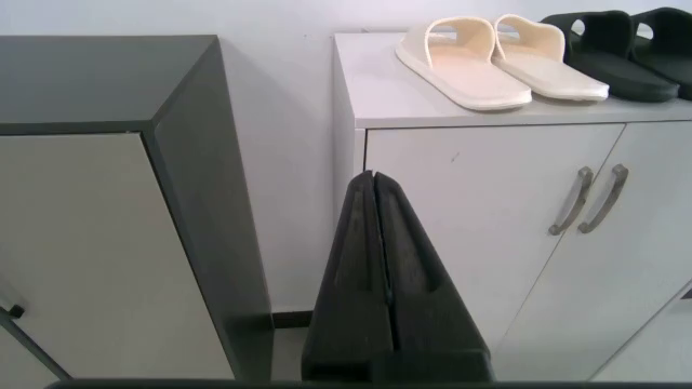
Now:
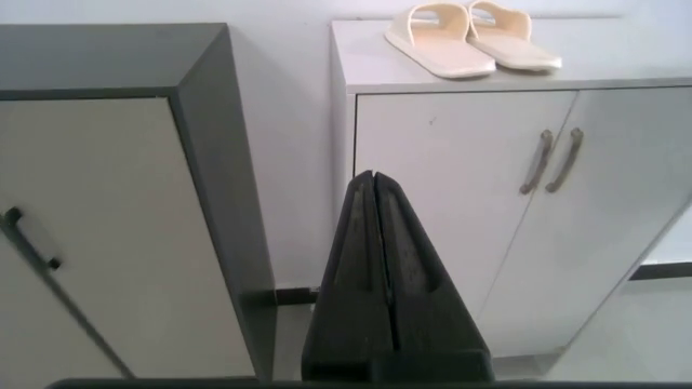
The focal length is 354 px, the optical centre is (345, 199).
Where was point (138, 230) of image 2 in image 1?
[113, 277]
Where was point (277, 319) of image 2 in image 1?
[273, 343]
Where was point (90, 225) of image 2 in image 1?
[56, 272]
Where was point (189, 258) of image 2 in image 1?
[173, 305]
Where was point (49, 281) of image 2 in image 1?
[14, 330]
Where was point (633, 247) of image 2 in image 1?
[668, 286]
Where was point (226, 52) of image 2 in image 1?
[217, 67]
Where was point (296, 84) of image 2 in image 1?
[296, 101]
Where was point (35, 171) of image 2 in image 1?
out of view
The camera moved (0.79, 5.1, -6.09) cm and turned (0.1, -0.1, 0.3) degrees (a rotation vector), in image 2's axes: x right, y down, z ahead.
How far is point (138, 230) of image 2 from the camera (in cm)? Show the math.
In image 1: (113, 277)
Lens distortion: small
Without the rotation = (113, 277) rotated by (-0.1, 0.1, -0.3) degrees = (114, 279)
Parallax in y = 279 − 230 = 49 px
Pixels from centre = 279 − 199 = 80 px
Depth = (focal length × move down − pixels from centre × move ahead) / parallax = (354 × 5.1 − 80 × (-6.09)) / 49 = (1805.4 − (-487.2)) / 49 = 2292.6 / 49 = 46.8 cm
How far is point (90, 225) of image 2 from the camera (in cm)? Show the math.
In image 1: (56, 272)
Lens distortion: small
Without the rotation = (56, 272) rotated by (-0.1, 0.1, -0.3) degrees = (57, 274)
Parallax in y = 274 − 225 = 49 px
Pixels from centre = 274 − 199 = 75 px
Depth = (focal length × move down − pixels from centre × move ahead) / parallax = (354 × 5.1 − 75 × (-6.09)) / 49 = (1805.4 − (-456.75)) / 49 = 2262.15 / 49 = 46.2 cm
